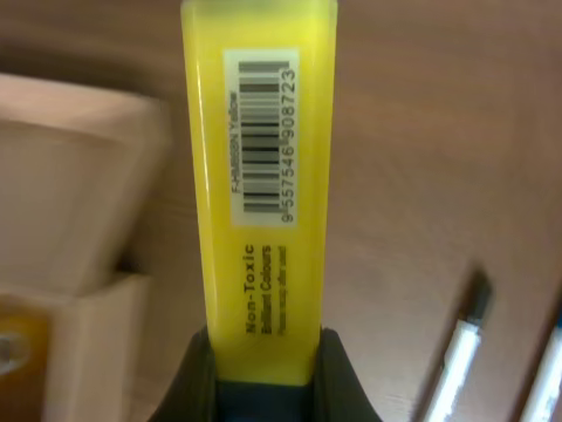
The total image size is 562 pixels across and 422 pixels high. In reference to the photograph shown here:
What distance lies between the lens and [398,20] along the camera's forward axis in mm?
300

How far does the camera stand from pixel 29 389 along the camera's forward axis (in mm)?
306

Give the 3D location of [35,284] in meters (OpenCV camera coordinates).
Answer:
(-0.147, 0.044, 0.220)

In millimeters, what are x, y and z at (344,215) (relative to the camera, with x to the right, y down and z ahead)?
(50, 3, 303)

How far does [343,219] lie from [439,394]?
5.98 inches

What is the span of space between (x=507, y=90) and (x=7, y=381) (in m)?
0.468

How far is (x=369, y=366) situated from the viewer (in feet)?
0.997

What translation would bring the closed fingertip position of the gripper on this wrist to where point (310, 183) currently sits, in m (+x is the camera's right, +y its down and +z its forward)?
(0.009, -0.039, -0.028)

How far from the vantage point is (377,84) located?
301mm

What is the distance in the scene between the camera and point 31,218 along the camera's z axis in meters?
0.247

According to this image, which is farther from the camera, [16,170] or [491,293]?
[491,293]

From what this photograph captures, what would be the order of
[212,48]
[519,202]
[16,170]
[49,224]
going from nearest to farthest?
[212,48] → [49,224] → [16,170] → [519,202]

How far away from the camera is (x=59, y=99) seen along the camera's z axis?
0.865 feet

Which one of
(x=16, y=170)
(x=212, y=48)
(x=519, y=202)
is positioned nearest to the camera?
(x=212, y=48)

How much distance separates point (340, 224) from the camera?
30.3cm

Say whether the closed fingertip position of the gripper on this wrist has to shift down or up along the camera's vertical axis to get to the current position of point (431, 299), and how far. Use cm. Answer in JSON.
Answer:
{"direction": "down", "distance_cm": 3.5}

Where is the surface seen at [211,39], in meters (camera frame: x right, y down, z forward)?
(-0.011, -0.027, 0.060)

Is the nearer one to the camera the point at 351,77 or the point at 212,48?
the point at 212,48

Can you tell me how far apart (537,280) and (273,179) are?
1.035ft

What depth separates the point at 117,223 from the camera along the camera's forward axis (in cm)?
30.5

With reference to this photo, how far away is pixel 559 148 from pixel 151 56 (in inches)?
13.00

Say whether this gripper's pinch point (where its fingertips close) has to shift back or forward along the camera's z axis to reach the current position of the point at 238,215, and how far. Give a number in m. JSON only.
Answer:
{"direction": "back", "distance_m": 0.026}

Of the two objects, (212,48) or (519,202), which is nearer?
(212,48)

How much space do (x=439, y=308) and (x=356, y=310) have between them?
0.214 feet

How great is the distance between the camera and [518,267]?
0.302 meters

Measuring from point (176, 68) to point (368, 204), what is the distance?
0.189m

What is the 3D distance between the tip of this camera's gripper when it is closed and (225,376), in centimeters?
1.9
